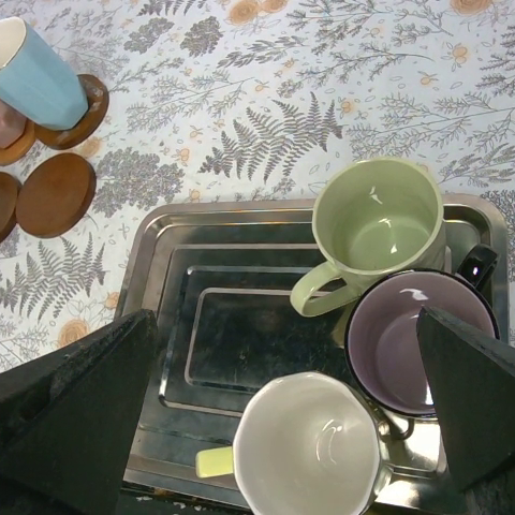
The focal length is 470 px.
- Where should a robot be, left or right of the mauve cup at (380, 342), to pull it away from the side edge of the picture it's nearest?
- left
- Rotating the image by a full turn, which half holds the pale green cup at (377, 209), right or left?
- right
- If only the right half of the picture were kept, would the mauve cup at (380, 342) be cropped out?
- no
